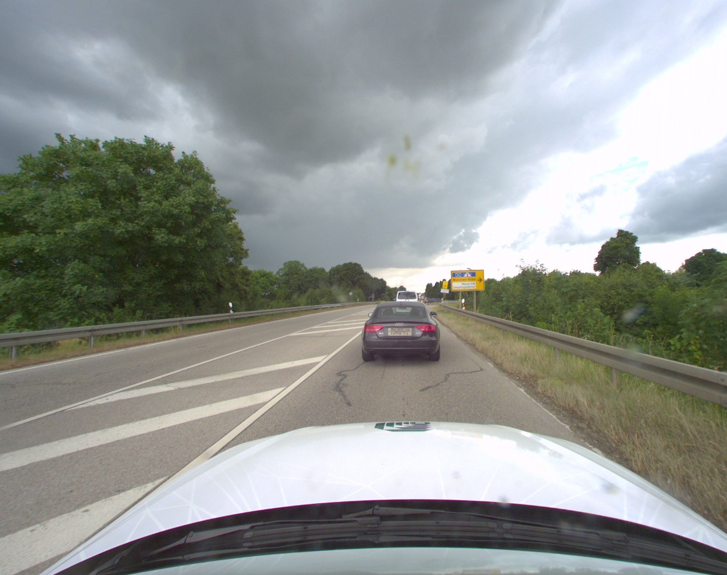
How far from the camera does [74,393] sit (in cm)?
607

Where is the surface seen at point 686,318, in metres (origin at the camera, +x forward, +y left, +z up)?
(5.25, -5.53, -0.52)

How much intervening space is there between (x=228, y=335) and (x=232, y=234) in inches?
554

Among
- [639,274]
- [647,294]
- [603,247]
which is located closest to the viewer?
[647,294]

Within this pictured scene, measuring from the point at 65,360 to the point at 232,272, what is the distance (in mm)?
17828

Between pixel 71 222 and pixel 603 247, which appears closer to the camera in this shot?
pixel 71 222

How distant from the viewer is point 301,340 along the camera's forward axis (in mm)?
12274

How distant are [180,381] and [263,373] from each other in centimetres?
142

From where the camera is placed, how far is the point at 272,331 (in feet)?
52.4

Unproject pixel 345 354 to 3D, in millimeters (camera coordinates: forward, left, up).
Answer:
(9034, 420, -1754)

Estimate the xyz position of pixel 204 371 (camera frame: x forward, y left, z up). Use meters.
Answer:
(7.49, 3.28, -1.74)

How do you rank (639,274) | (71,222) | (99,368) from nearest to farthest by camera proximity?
(99,368) < (71,222) < (639,274)

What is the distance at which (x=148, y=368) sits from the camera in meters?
7.91

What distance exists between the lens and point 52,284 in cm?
1437

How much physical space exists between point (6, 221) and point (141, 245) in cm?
478

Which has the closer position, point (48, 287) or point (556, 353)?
point (556, 353)

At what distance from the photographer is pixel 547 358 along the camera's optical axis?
6260 mm

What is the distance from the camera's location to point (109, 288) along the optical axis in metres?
15.1

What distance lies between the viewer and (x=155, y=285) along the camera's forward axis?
55.0 ft

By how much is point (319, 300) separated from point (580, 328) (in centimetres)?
3551

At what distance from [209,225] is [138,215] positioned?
4.31m

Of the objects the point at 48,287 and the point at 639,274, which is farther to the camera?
the point at 639,274

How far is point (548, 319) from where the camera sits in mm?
10975
